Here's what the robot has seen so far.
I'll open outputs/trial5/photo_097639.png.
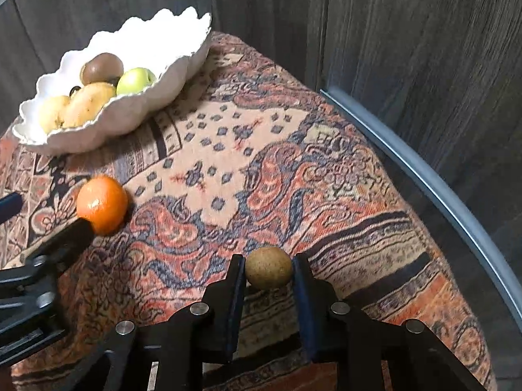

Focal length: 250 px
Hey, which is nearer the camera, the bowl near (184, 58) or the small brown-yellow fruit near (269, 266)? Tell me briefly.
The nearer one is the small brown-yellow fruit.
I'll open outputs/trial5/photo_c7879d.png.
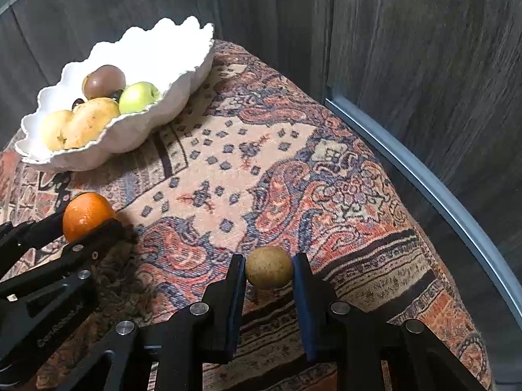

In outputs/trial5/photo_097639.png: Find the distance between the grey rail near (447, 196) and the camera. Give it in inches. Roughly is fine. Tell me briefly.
Approximately 9 inches.
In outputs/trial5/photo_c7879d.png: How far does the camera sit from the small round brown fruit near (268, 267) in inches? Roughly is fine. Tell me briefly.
Depth: 4 inches.
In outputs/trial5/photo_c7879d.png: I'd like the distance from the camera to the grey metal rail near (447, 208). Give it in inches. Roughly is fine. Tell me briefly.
The depth is 9 inches.
